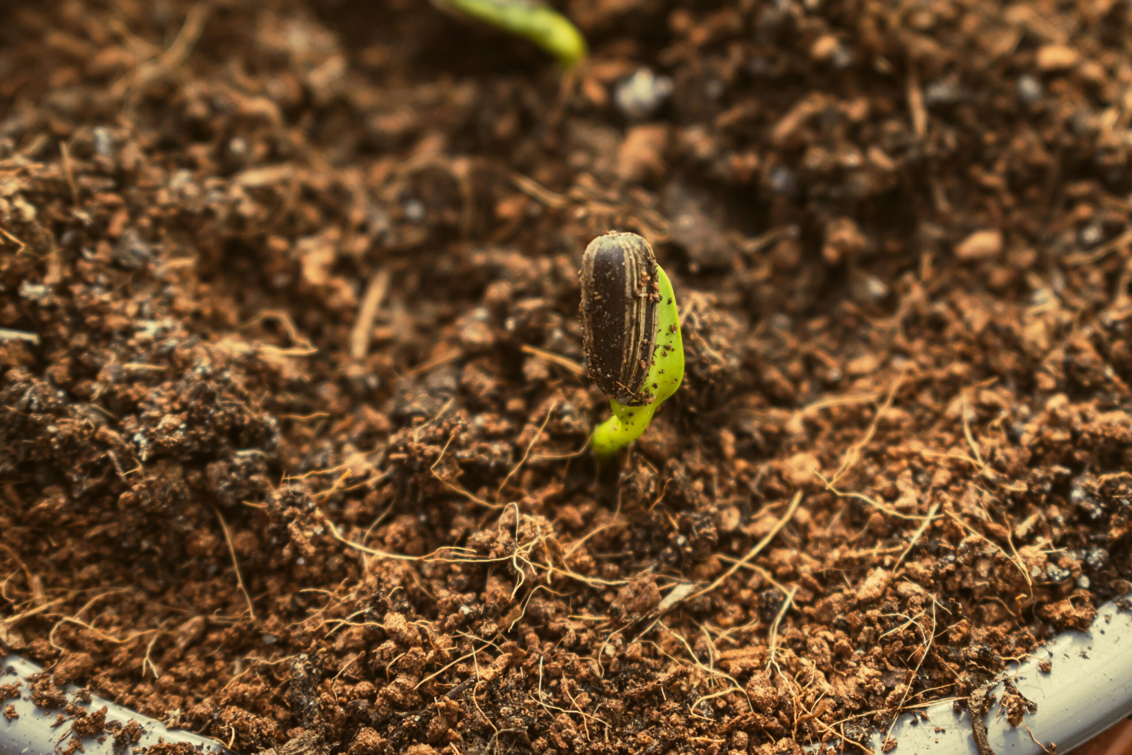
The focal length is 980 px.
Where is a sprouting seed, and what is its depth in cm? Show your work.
Pixel: (629, 335)
Edges: (624, 233), (635, 439)
Size in pixels = √((635 - 624)² + (439 - 233)²) = 206 px
Actual size ≈ 1.5 cm
Depth = focal length × actual size / size in pixels = 980 × 1.5 / 206 = 7.1 cm
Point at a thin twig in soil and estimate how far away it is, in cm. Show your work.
Pixel: (755, 548)
Edges: (685, 599), (801, 502)
Size in pixels = √((801 - 685)² + (599 - 502)²) = 151 px
Actual size ≈ 1.3 cm
Depth = focal length × actual size / size in pixels = 980 × 1.3 / 151 = 8.4 cm
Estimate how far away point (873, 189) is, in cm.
9.5
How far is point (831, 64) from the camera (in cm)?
9.7
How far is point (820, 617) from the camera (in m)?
0.079
